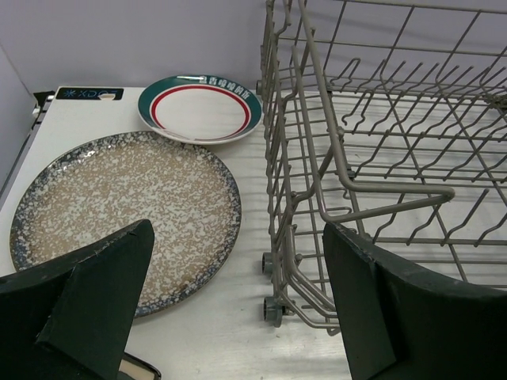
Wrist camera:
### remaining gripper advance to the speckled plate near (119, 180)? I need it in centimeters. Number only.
20.2

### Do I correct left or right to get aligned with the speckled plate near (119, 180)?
left

